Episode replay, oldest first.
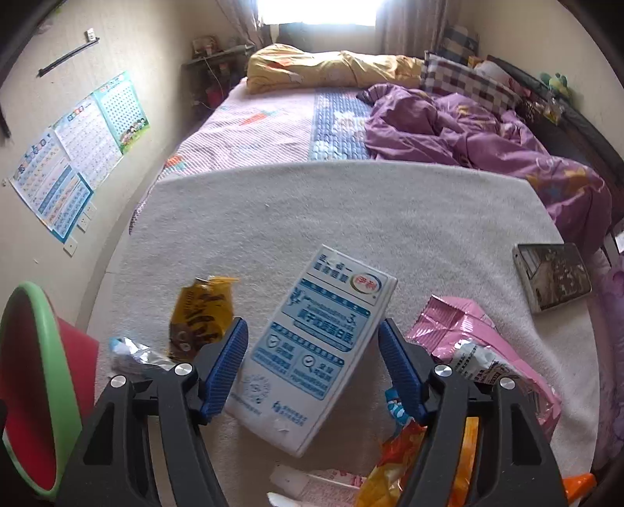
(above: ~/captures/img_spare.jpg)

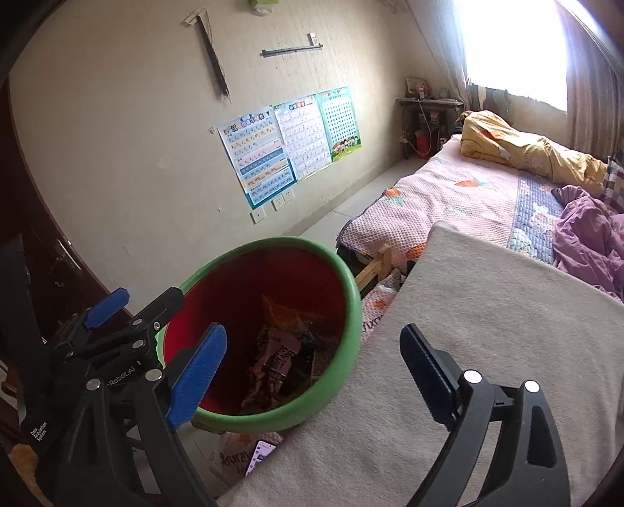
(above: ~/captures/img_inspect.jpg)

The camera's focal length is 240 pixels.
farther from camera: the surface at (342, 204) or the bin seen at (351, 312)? surface at (342, 204)
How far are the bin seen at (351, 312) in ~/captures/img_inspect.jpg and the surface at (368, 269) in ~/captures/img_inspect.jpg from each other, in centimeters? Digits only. 51.6
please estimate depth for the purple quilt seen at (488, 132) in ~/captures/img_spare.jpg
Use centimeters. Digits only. 59.1
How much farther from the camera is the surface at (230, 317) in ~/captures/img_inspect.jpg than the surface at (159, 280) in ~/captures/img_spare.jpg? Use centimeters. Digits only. 18.6
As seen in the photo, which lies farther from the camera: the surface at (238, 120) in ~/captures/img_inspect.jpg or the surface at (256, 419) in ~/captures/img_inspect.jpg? surface at (238, 120) in ~/captures/img_inspect.jpg
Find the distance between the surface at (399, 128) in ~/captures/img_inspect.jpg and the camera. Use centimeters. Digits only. 213.0
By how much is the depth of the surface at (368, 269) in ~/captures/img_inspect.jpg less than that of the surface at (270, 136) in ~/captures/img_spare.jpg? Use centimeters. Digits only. 14.2
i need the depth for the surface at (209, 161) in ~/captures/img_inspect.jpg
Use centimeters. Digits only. 111.3
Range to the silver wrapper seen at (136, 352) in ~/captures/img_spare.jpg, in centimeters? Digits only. 10.0
